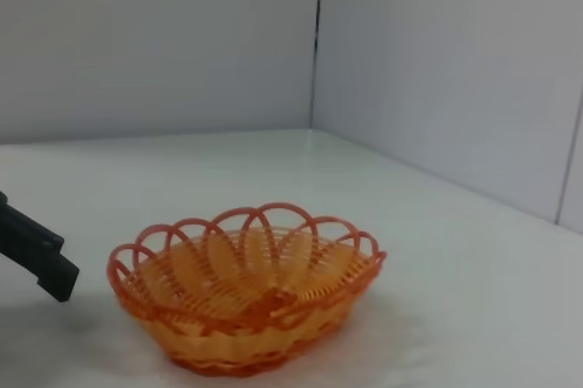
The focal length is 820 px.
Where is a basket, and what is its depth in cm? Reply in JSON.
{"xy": [236, 298], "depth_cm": 45.9}
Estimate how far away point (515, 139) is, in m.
0.690
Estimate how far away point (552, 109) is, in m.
0.650
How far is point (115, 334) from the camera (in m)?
0.454
